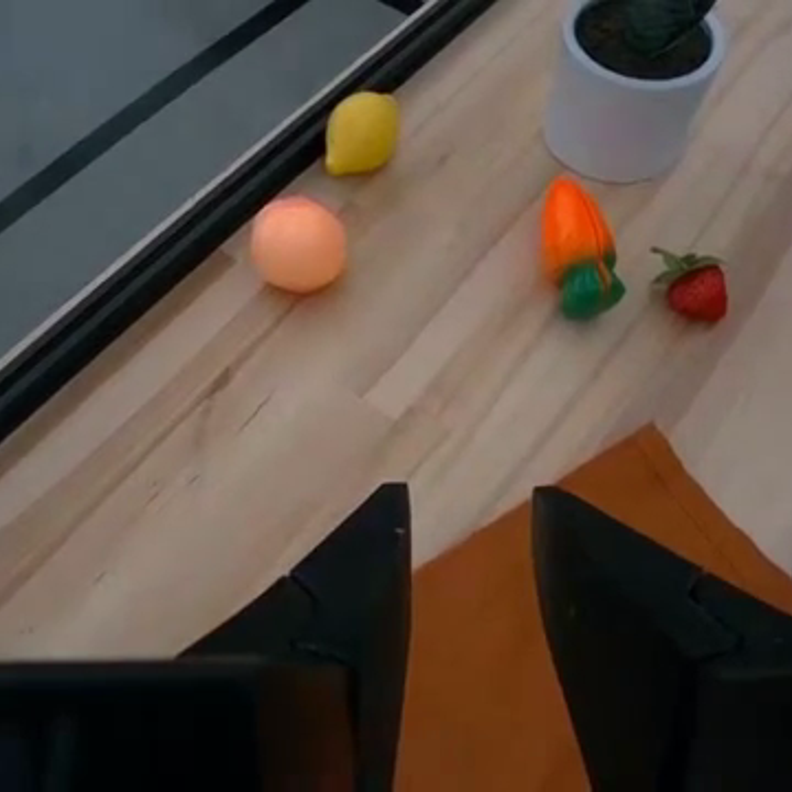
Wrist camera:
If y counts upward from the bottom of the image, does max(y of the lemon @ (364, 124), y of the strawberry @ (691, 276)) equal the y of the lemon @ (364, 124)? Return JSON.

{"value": "yes"}

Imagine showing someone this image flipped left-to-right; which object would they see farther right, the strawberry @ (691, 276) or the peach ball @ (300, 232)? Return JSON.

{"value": "the peach ball"}

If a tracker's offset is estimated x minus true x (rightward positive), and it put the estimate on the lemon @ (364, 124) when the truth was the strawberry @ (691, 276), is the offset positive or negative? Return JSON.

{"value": "negative"}

